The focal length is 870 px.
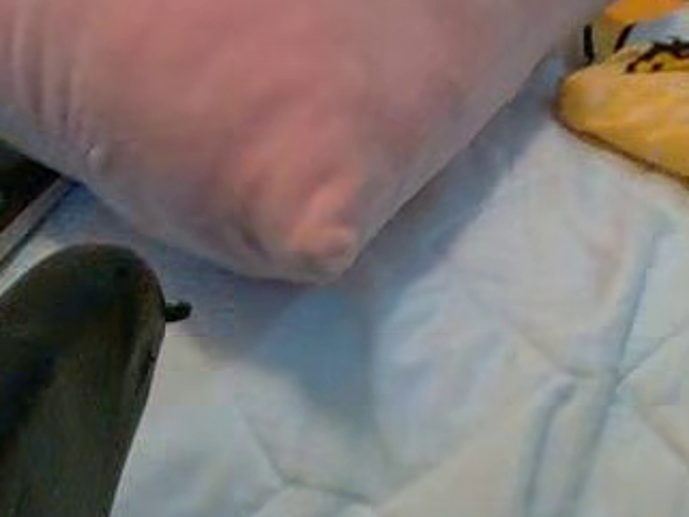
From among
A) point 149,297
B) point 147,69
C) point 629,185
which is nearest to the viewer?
point 149,297

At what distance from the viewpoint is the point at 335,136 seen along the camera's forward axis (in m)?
0.299

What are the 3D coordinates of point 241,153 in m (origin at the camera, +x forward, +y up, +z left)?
(0.291, 0.035, 0.034)

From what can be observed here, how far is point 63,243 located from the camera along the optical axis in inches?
14.99

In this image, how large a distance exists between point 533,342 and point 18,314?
284 mm

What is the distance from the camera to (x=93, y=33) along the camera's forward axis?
310 millimetres

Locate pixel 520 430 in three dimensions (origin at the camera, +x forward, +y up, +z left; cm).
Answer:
(32.0, -6.3, -6.4)

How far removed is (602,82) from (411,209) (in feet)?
0.483

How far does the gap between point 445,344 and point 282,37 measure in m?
0.132

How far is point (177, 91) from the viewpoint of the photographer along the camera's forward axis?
0.296 m

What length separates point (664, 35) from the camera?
1.802 feet

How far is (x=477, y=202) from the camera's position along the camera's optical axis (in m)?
0.410

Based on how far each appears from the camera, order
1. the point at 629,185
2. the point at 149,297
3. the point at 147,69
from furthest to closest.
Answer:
the point at 629,185, the point at 147,69, the point at 149,297

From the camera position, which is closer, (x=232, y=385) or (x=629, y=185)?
(x=232, y=385)

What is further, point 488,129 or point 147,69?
point 488,129

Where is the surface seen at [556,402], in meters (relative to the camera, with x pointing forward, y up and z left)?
(0.326, -0.054, -0.079)

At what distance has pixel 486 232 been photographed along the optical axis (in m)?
0.391

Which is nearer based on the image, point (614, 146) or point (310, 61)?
point (310, 61)

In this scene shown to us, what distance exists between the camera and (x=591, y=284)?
1.198 feet

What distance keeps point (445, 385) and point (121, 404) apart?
0.813 ft

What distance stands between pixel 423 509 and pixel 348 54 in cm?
16.3

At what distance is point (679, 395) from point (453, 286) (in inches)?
3.82

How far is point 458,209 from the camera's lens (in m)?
0.405
